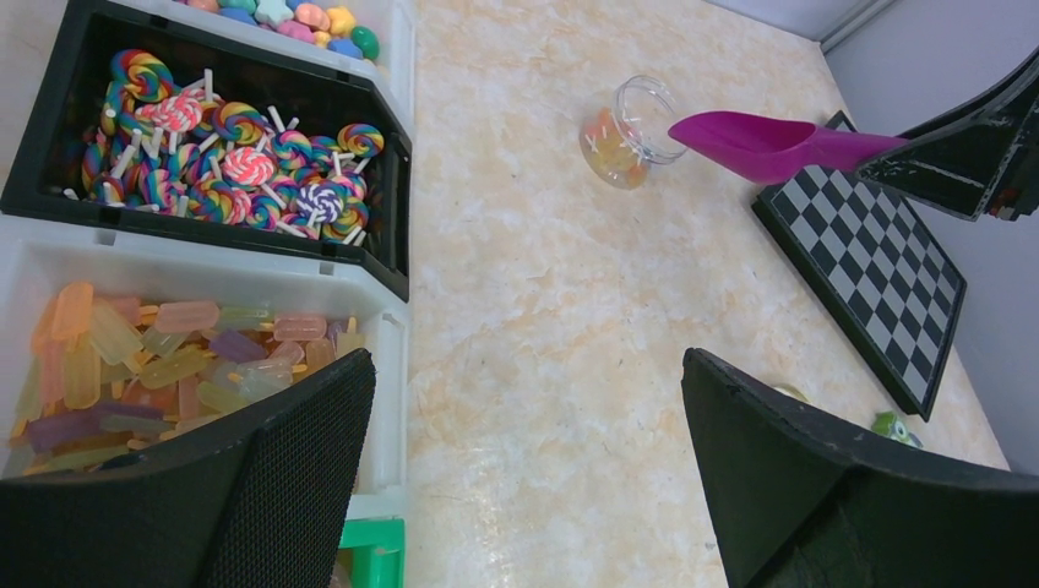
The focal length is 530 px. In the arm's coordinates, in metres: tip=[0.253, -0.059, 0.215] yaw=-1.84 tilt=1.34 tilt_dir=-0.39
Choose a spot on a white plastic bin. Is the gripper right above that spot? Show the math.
White plastic bin: pixel (153, 268)
Where the gripper would land: (387, 447)
Offset right in the image ~ -0.119 m
Offset up in the image ~ 0.064 m
Image right, in the arm's axes = (cos(yaw), sin(yaw)) = (cos(-1.84), sin(-1.84)) = (-0.266, -0.964)
Image up, in the arm's axes = (-sin(yaw), cos(yaw)) = (0.964, -0.266)
Move = offset right * image right + offset up * image up = -0.119 * (-0.266, -0.964) + 0.064 * (0.964, -0.266) = (0.093, 0.098) m
Goal = tip + move = (0.253, -0.059) + (0.093, 0.098) = (0.346, 0.039) m
Length of the move = sqrt(0.093**2 + 0.098**2) = 0.135 m
Lined up (within 0.02 m)? 0.135 >= 0.02, so no
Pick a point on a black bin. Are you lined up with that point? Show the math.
Black bin: pixel (333, 98)
Where the gripper would land: (387, 447)
Offset right in the image ~ -0.062 m
Offset up in the image ~ 0.190 m
Image right, in the arm's axes = (cos(yaw), sin(yaw)) = (cos(-1.84), sin(-1.84)) = (-0.266, -0.964)
Image up, in the arm's axes = (-sin(yaw), cos(yaw)) = (0.964, -0.266)
Move = offset right * image right + offset up * image up = -0.062 * (-0.266, -0.964) + 0.190 * (0.964, -0.266) = (0.200, 0.009) m
Goal = tip + move = (0.253, -0.059) + (0.200, 0.009) = (0.453, -0.050) m
Length of the move = sqrt(0.200**2 + 0.009**2) = 0.200 m
Lined up (within 0.02 m)? 0.200 >= 0.02, so no
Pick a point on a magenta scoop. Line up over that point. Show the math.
Magenta scoop: pixel (766, 147)
Where the gripper would land: (387, 447)
Offset right in the image ~ 0.258 m
Offset up in the image ~ 0.242 m
Image right, in the arm's axes = (cos(yaw), sin(yaw)) = (cos(-1.84), sin(-1.84)) = (-0.266, -0.964)
Image up, in the arm's axes = (-sin(yaw), cos(yaw)) = (0.964, -0.266)
Move = offset right * image right + offset up * image up = 0.258 * (-0.266, -0.964) + 0.242 * (0.964, -0.266) = (0.165, -0.313) m
Goal = tip + move = (0.253, -0.059) + (0.165, -0.313) = (0.418, -0.372) m
Length of the move = sqrt(0.165**2 + (-0.313)**2) = 0.354 m
Lined up already (within 0.02 m)? 0.354 >= 0.02, so no
